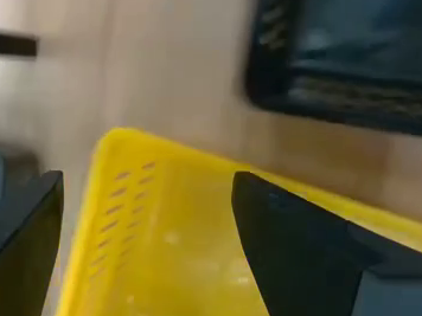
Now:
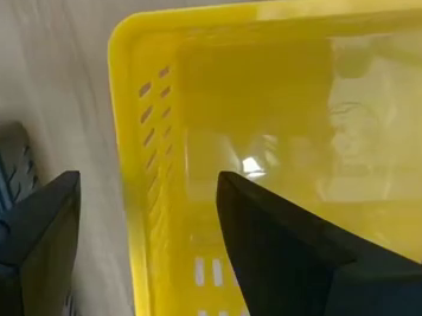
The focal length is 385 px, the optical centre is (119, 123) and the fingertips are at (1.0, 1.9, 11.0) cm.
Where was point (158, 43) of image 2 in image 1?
[144, 149]
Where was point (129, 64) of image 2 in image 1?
[111, 157]
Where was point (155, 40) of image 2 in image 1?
[139, 149]
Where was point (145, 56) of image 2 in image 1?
[126, 157]
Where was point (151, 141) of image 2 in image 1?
[115, 213]
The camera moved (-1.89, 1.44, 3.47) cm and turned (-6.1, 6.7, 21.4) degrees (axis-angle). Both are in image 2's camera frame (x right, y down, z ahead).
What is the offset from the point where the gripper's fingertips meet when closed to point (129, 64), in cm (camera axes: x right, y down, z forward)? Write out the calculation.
In image 1: (111, 157)
Lens distortion: small
Without the rotation = (111, 157) rotated by (6.1, -6.7, -21.4) degrees = (72, 126)
Shift in y = 126 - 64 = 62 px
Pixels from centre = 126 - 123 = 3 px
Depth = (focal length · move down - pixels from centre · move ahead) / shift = (385 · 1.44 - 3 · 3.47) / 62 = (554.4 - 10.41) / 62 = 543.99 / 62 = 8.8 cm
Right of the camera = (x - centre x) · depth / focal length = (129 - 119) · 8.8 / 385 = 0.2 cm
Down from the camera = (y - centre y) · depth / focal length = (64 - 123) · 8.8 / 385 = -1.3 cm
From the fingertips = (right, down, depth) - fingertips = (0.2, -1.3, 8.8) - (1.0, 1.9, 11.0) = (-0.8, -3.2, -2.2) cm
Is that point where the fingertips would close? no
